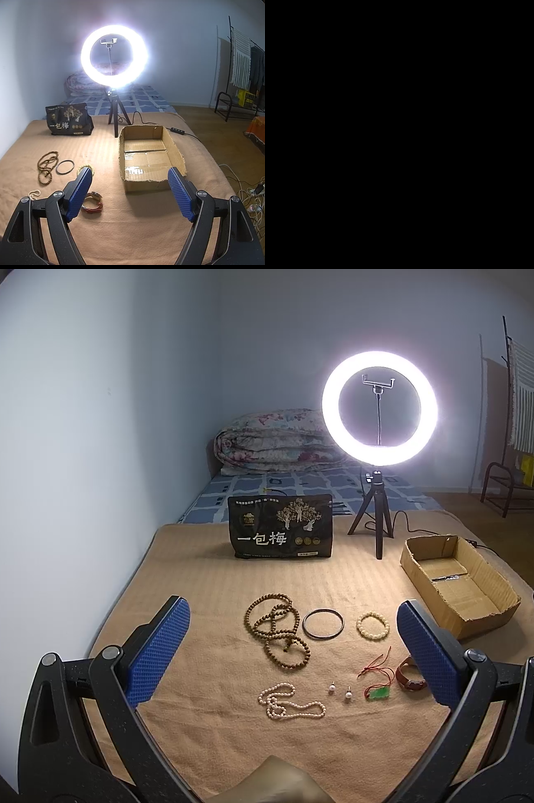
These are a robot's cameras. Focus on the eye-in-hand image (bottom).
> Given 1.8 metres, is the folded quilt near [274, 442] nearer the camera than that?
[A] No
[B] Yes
[B] Yes
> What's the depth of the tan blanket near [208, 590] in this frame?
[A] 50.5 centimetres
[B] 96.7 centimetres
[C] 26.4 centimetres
[A] 50.5 centimetres
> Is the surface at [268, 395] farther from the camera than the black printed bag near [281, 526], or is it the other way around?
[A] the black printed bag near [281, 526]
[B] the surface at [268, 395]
[B] the surface at [268, 395]
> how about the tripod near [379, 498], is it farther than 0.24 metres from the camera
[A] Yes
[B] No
[A] Yes
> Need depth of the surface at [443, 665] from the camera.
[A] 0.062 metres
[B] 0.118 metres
[A] 0.062 metres
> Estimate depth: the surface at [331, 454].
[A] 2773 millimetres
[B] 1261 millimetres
[B] 1261 millimetres
